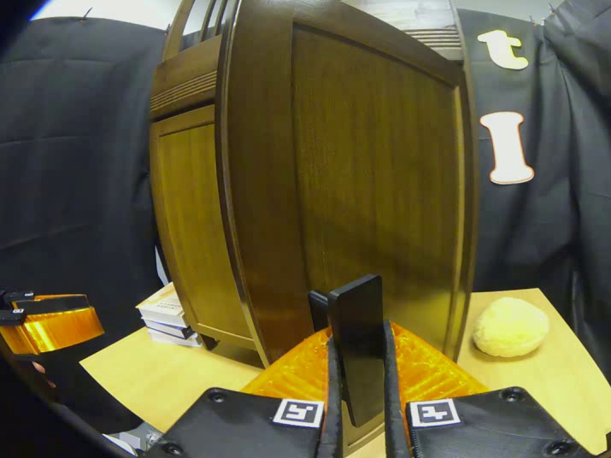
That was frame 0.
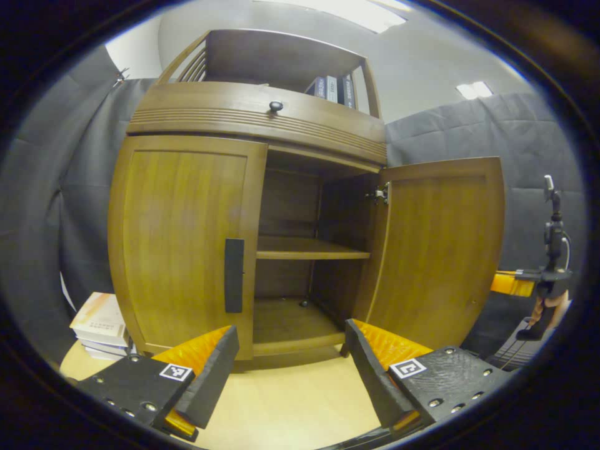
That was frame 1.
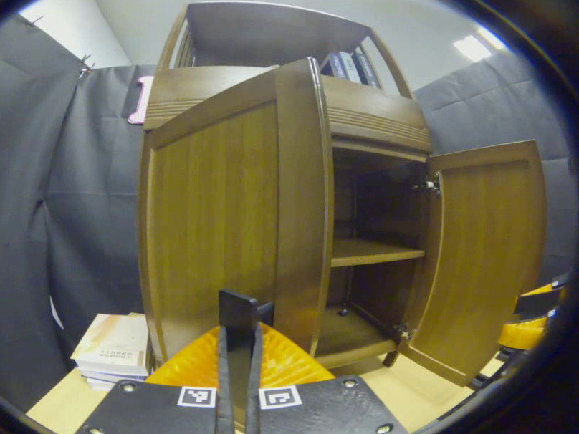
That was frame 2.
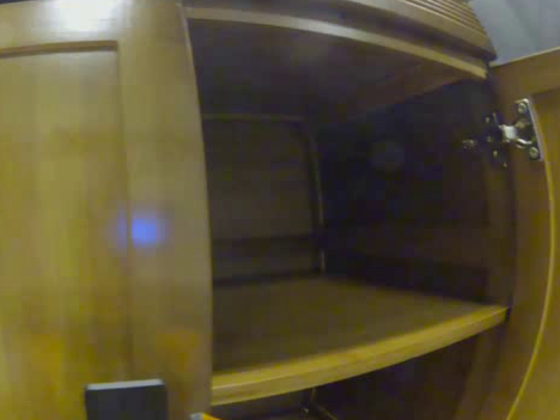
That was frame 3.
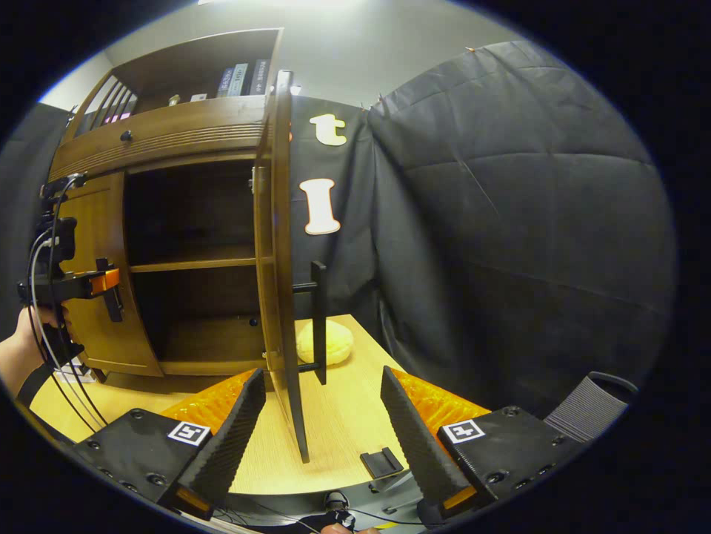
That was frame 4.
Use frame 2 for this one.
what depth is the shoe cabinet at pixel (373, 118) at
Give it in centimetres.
That's 24.4 cm.
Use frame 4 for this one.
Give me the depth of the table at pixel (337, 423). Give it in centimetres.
It's 45.0 cm away.
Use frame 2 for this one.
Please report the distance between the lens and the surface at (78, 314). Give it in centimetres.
Maybe 48.8 cm.
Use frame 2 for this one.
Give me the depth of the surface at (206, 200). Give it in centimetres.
Looks like 14.5 cm.
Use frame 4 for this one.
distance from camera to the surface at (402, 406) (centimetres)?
Around 10.0 cm.
